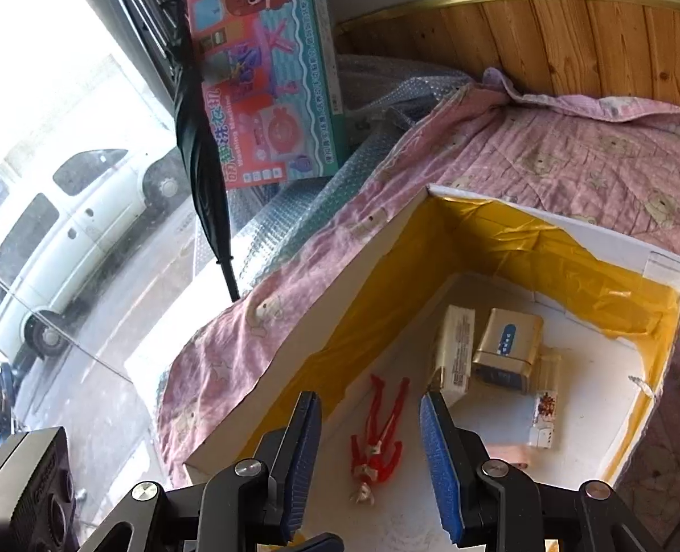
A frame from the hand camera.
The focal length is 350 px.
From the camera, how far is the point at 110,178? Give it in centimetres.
approximately 347.4 cm
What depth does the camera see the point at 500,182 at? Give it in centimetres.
approximately 39.7 cm
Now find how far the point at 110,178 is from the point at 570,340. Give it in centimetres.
approximately 456.4 cm
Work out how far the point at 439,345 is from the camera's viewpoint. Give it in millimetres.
approximately 272 mm
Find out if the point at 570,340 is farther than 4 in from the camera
yep
